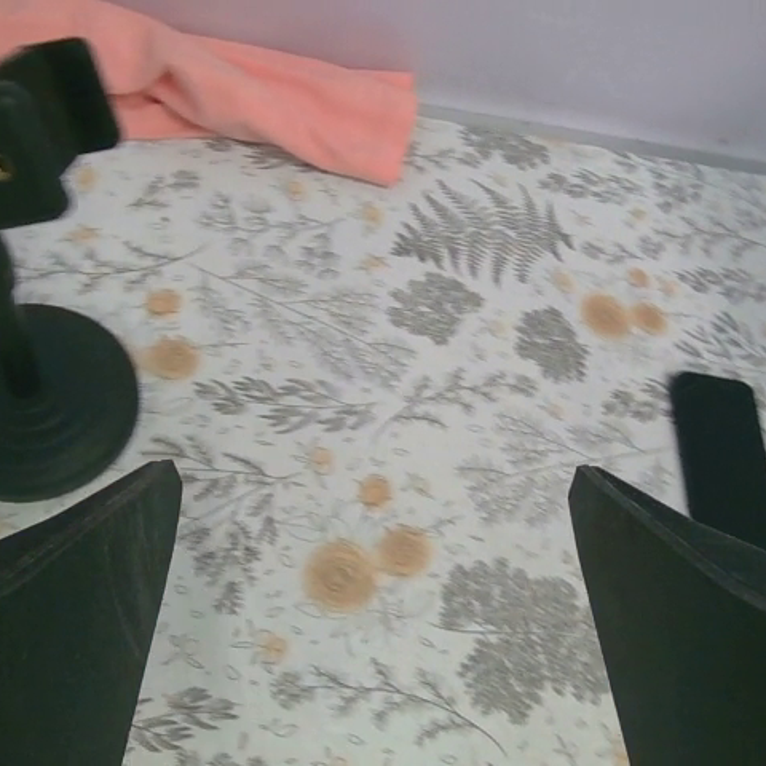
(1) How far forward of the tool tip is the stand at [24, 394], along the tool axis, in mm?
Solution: Roughly 141 mm
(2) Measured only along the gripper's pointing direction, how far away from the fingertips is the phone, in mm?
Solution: Roughly 212 mm
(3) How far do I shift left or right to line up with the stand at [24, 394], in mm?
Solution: Left by 185 mm
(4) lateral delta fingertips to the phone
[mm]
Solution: Right by 244 mm
